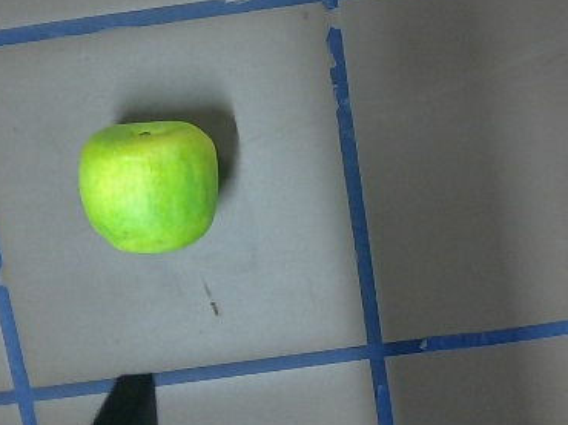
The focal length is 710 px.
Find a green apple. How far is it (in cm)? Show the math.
Position in the image: (148, 174)
Edges: (80, 187), (217, 187)
Apparent size = 217 − 80 = 137 px
True size ≈ 7.4 cm
Distance = focal length × true size ÷ apparent size = 710 × 7.4 ÷ 137 = 38.4 cm
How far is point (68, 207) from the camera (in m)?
0.461
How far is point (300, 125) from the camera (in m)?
0.452
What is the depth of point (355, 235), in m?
0.464
